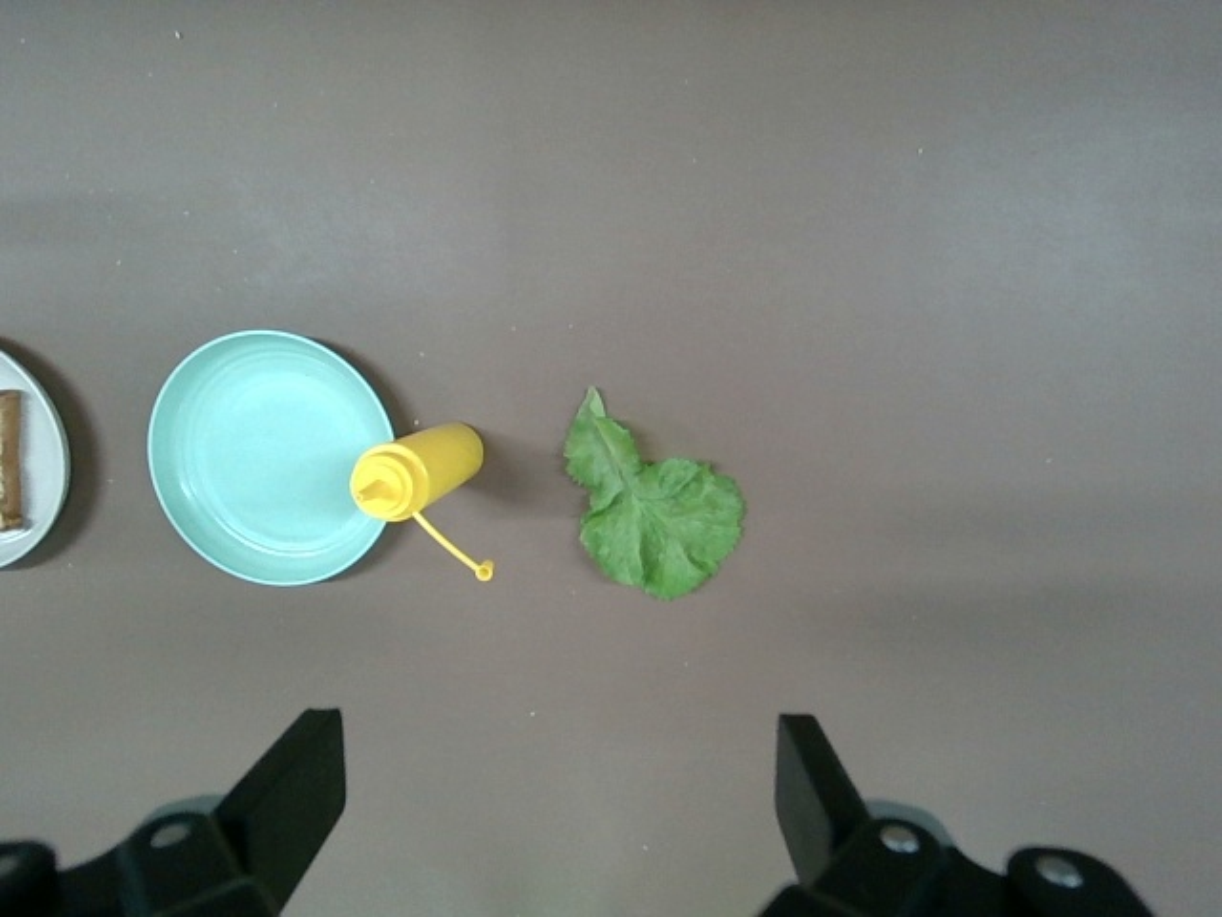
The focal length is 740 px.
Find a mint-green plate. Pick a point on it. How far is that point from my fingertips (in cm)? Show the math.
Where the fingertips would meet: at (567, 731), depth ≈ 16.4 cm
Mint-green plate: at (247, 459), depth ≈ 58.4 cm
Ahead = object depth - fingertip depth = 58.4 - 16.4 = 42.0 cm
Right of the fingertips ≈ -28.2 cm
Down from the fingertips ≈ -6.2 cm
Total distance = √(ahead² + right² + down²) = √(42.0² + (-28.2)² + (-6.2)²) = 51.0 cm
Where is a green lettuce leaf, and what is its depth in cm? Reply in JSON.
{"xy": [650, 505], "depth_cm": 56.2}
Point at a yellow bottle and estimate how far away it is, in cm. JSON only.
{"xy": [419, 470], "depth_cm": 43.9}
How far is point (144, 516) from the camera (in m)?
0.606
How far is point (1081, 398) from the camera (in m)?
0.536
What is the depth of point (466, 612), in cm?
60.0
